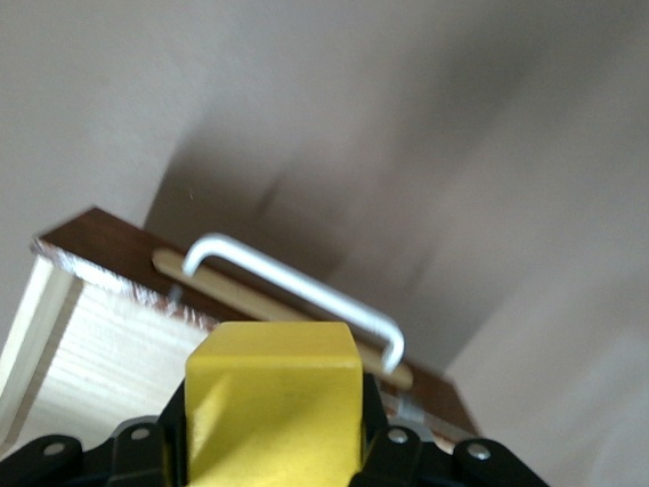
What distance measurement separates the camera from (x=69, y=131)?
38.8cm

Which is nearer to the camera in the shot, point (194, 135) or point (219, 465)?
point (219, 465)

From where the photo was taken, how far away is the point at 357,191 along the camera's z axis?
41.0 centimetres

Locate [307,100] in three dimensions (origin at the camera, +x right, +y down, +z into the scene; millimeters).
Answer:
(-15, -123, 377)

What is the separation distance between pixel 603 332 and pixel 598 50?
28.4cm

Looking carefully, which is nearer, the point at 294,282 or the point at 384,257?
the point at 294,282

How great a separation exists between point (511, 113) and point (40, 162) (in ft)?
1.403

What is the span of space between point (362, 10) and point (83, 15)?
22.7cm

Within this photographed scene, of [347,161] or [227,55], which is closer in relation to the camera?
[227,55]

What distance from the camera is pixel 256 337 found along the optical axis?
15.8cm

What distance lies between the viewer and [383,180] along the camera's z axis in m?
0.406

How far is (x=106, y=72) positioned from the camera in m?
0.368

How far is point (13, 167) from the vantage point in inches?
15.79

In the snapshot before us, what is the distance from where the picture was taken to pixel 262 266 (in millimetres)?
287

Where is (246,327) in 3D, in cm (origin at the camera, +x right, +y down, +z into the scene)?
(-3.0, 3.3, 17.2)

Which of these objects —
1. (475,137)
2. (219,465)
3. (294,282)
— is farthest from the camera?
(475,137)

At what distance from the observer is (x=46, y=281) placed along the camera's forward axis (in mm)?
279

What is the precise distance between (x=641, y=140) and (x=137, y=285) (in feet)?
1.395

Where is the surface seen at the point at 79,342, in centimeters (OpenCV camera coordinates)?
(-20.9, 8.5, 37.0)

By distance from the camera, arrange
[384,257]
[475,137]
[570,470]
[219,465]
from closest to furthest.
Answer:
[219,465], [475,137], [384,257], [570,470]

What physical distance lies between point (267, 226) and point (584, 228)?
0.992 feet

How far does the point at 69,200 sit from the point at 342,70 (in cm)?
28.5

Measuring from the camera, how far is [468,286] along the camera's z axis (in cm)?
45.0
